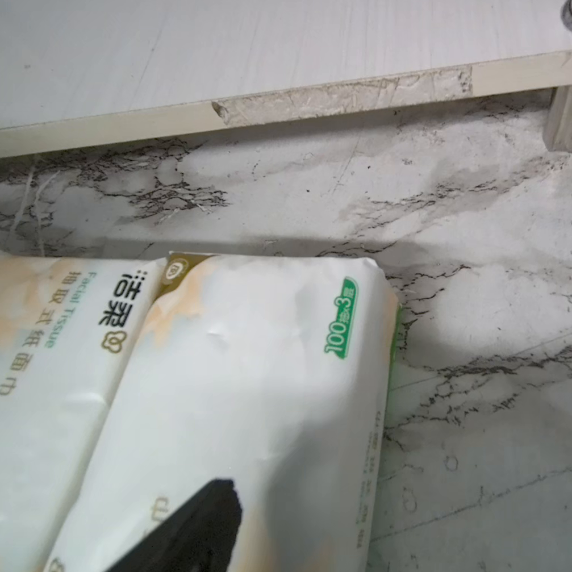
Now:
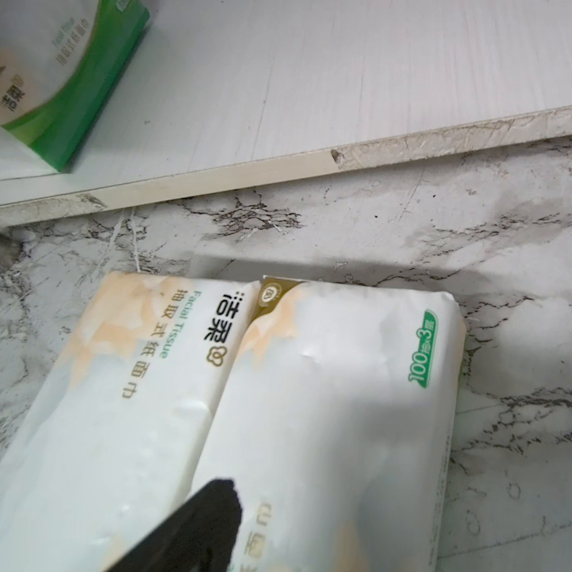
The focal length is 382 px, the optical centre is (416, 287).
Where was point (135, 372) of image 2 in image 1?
[15, 366]
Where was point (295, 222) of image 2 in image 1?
[221, 201]
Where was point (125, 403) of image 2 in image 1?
[2, 400]
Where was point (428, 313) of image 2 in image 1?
[348, 280]
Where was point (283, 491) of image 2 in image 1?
[183, 482]
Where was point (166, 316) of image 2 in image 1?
[54, 301]
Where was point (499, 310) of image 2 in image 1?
[435, 281]
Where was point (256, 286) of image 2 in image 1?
[161, 263]
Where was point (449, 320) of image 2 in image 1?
[371, 287]
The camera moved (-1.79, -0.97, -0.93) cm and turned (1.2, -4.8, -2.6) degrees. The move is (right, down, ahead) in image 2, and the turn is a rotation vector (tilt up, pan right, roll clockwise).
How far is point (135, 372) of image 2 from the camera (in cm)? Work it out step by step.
Same point in image 1: (15, 366)
Lens distortion: small
Corrected for the turn = (15, 366) rotated by (-1.2, 4.8, 2.6) degrees = (73, 352)
Shift in x = 73 − 135 = -62 px
Pixels from centre = 73 − 416 = -343 px
Depth = (focal length × move right − pixels from centre × move ahead) ÷ shift = (382 × (-1.79) − (-343) × (-0.93)) ÷ (-62) = (-683.78 − 318.99) ÷ (-62) = -1002.77 ÷ (-62) = 16.2 cm
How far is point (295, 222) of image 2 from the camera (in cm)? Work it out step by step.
Same point in image 1: (221, 201)
Lens distortion: small, but non-square pixels can throw off triangulation
Estimated depth ≈ 25.8 cm
